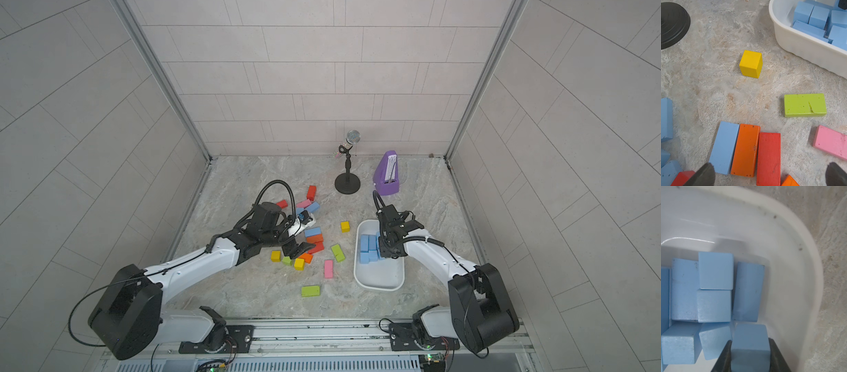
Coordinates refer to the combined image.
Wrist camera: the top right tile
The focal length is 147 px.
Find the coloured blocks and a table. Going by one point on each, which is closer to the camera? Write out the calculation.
Coloured blocks: at (769, 157), depth ~ 18.4 cm
Table: at (703, 73), depth ~ 25.6 cm
Depths: 18.4 < 25.6
Answer: coloured blocks
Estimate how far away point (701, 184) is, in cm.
7.8
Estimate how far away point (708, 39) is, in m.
0.286
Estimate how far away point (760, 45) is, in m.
0.275
